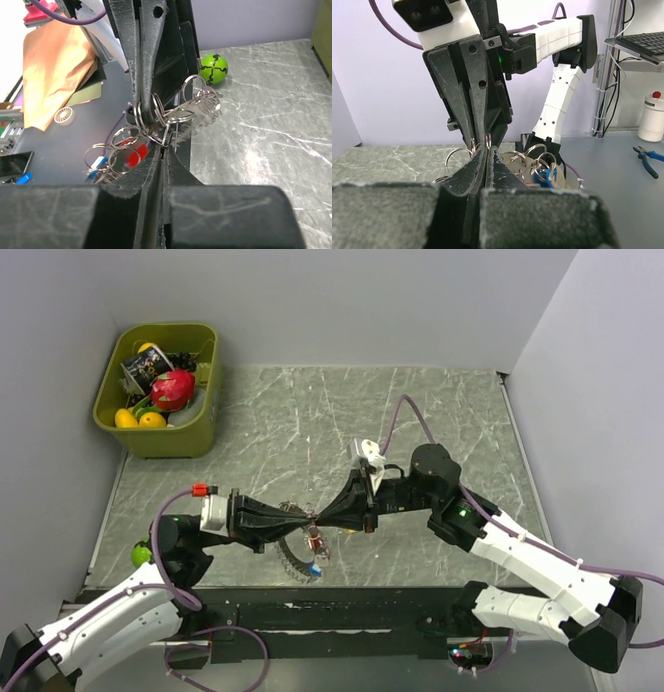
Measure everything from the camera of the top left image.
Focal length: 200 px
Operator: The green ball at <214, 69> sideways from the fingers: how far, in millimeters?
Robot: It comes to 119 millimeters to the right.
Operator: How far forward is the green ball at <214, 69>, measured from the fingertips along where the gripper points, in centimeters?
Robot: 37.0 centimeters ahead.
